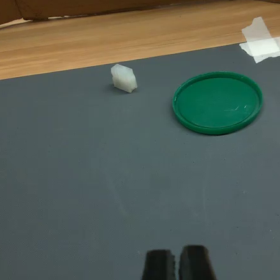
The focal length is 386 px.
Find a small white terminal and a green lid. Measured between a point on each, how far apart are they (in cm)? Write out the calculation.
Small white terminal: at (124, 78), depth ≈ 40.7 cm
Green lid: at (218, 101), depth ≈ 38.1 cm
Gap in the image plane ≈ 9.8 cm
Depth gap = 40.7 - 38.1 = 2.6 cm
Straight-line distance = √(gap in the image plane² + depth gap²) = √(9.8² + 2.6²) = 10.1 cm
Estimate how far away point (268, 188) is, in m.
0.303
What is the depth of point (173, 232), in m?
0.287
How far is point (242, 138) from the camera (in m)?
0.346
